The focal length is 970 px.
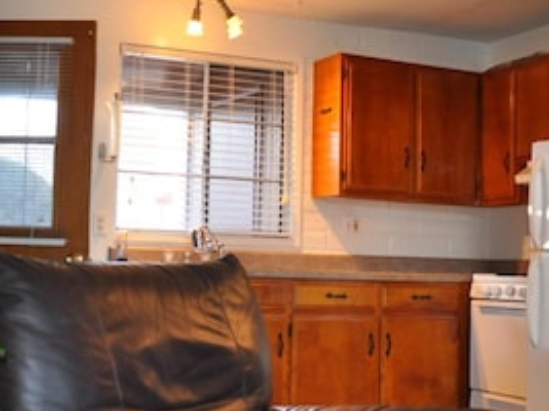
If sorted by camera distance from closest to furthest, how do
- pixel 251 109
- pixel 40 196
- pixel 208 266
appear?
pixel 208 266, pixel 40 196, pixel 251 109

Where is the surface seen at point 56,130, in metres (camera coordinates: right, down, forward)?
(-1.07, -0.37, 4.70)

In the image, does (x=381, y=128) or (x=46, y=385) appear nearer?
(x=46, y=385)

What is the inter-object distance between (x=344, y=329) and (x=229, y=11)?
5.79ft

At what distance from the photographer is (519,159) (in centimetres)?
554

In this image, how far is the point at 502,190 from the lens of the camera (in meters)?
5.66

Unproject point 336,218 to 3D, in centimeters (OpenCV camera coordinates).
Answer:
(36, 8, 574)

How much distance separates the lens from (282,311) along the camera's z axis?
4.85 meters

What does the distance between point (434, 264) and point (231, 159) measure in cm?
147

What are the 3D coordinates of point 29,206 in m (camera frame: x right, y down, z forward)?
(-1.21, 0.00, 4.73)

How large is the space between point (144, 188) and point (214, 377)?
2913 mm

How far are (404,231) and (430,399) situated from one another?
1.14 m

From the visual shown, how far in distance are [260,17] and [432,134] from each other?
1218 mm

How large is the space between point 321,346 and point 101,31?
80.6 inches

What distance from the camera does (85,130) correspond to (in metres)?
4.60

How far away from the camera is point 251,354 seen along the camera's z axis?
8.40 feet

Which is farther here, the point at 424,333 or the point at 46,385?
the point at 424,333

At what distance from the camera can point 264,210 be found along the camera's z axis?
18.4ft

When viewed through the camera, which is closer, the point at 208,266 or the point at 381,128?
the point at 208,266

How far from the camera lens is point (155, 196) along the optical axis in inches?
208

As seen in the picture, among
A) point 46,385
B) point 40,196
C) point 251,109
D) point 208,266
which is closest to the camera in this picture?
point 46,385

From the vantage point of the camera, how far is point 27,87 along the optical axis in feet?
15.6

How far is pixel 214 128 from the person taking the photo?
217 inches
